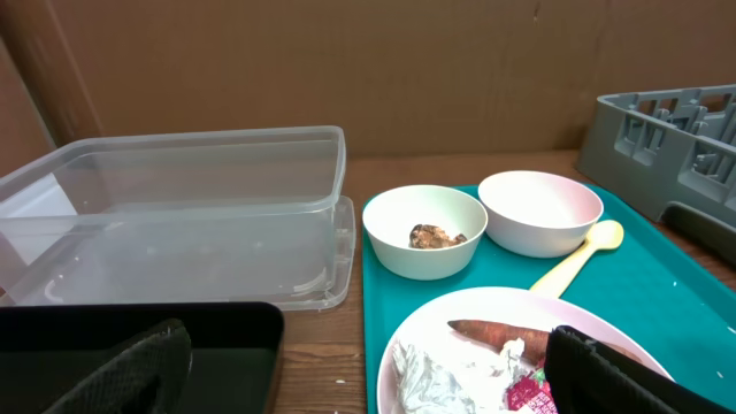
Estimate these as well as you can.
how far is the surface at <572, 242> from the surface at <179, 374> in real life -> ~34.2 cm
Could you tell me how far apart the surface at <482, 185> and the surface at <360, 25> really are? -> ~28.9 cm
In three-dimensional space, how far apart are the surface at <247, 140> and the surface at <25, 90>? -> ~43.3 cm
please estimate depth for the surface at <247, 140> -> ~43.1 cm
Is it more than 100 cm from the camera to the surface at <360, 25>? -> no
